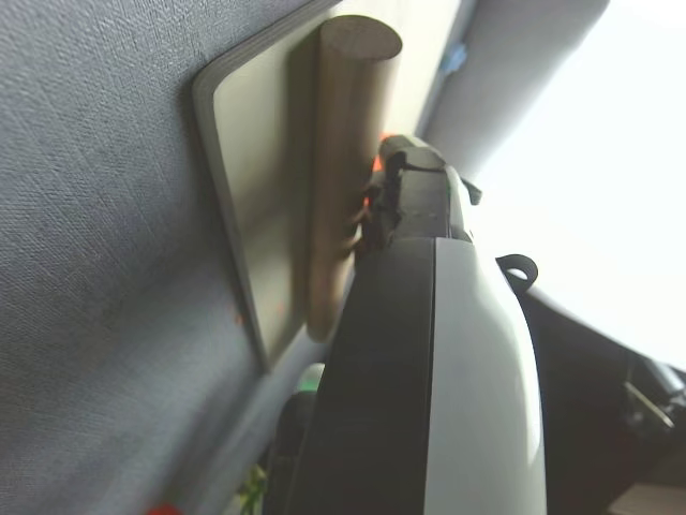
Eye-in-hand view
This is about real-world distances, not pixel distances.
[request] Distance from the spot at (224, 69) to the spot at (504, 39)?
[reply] Approximately 32 cm
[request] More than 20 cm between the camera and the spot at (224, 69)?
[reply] No
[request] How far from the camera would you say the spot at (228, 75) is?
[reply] Approximately 10 cm
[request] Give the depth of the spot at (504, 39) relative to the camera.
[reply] Approximately 32 cm
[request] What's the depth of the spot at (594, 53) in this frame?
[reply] Approximately 30 cm
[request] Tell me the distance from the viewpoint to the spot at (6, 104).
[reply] Approximately 7 cm
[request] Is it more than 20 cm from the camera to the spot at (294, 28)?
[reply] No
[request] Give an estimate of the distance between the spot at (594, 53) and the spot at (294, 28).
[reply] Approximately 31 cm
